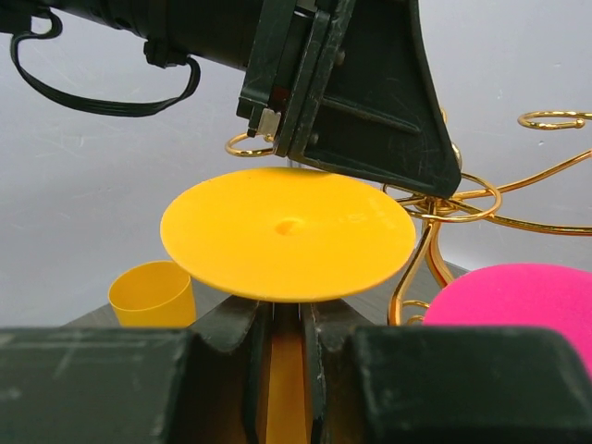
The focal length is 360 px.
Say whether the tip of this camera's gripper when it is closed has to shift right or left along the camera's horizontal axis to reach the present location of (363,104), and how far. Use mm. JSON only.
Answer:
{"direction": "right", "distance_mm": 31}

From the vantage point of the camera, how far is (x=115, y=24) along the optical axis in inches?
5.65

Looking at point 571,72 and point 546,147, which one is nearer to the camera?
point 571,72

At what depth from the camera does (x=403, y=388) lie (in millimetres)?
30

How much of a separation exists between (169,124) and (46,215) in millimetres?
247

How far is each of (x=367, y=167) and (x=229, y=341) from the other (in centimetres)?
11.0

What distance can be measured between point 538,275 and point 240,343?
88 millimetres

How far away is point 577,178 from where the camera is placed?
493 mm

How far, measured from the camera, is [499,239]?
603 mm

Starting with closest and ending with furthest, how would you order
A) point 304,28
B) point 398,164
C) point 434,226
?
1. point 304,28
2. point 398,164
3. point 434,226

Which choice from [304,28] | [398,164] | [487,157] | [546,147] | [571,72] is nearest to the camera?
[304,28]

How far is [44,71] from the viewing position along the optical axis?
49.7cm

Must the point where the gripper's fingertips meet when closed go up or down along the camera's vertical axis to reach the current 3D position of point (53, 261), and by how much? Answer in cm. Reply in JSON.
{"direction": "down", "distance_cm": 3.9}

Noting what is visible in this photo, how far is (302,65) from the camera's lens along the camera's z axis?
12.6 cm

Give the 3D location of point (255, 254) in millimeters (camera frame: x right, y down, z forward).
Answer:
(-10, 8, 101)

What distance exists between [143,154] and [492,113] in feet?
1.860

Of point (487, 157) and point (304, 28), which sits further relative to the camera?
point (487, 157)

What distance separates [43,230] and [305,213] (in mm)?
593

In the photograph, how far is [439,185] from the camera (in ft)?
0.549

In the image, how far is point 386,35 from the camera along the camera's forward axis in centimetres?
13.5

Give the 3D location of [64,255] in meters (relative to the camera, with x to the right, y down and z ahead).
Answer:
(-0.376, 0.049, 0.597)

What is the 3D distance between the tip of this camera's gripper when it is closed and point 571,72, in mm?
519

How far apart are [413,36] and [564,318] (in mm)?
105

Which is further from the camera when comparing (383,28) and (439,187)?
(439,187)

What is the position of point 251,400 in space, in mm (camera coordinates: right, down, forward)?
(-8, 36, 75)

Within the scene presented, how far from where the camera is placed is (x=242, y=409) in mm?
67

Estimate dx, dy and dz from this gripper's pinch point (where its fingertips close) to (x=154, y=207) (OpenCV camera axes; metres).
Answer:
(-0.253, -0.052, 0.525)
